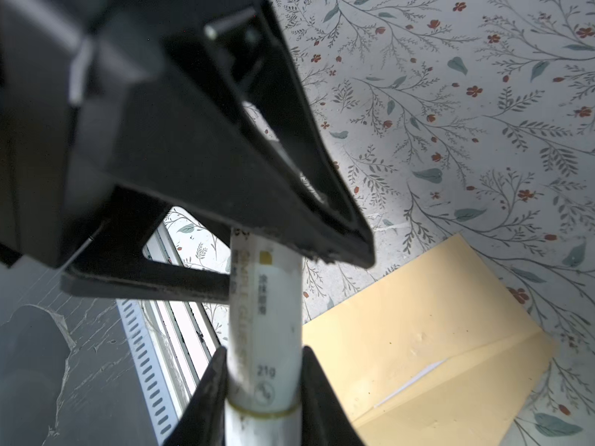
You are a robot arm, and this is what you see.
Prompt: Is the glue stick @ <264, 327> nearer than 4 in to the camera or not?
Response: yes

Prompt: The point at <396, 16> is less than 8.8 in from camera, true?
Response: no

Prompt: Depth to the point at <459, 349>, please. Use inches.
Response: In this image, the depth of the point at <459, 349> is roughly 11.4 in.

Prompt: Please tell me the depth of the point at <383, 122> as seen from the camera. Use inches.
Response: The estimated depth of the point at <383, 122> from the camera is 14.9 in.

